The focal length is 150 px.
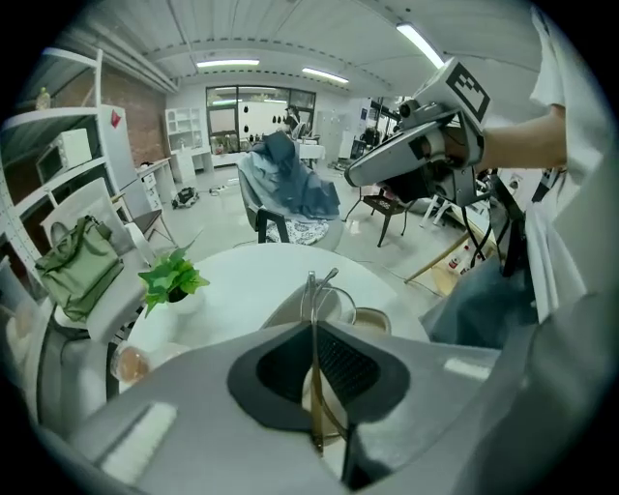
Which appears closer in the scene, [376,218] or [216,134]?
[376,218]

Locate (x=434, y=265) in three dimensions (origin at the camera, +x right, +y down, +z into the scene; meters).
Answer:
(0.903, 0.120, 0.879)

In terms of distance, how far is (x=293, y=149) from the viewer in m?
0.620

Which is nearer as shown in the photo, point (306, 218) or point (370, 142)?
point (306, 218)

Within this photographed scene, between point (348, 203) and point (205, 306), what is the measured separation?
88.33 inches

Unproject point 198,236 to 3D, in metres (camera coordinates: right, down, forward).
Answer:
(-1.165, -0.132, 1.298)

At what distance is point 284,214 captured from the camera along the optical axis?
799 mm

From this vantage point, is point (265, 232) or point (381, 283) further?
point (265, 232)

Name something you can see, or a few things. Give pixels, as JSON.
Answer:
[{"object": "case", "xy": [372, 318]}]

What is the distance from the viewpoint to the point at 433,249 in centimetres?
150.1

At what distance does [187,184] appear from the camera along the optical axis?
2548 mm

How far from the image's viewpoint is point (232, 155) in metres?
3.439

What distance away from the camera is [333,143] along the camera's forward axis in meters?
4.168

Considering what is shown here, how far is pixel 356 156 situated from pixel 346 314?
606.0cm

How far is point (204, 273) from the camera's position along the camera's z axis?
238mm

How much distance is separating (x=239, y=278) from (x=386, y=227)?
1.387 m

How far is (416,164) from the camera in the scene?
4.30 inches

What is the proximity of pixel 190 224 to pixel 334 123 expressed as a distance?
4850 mm
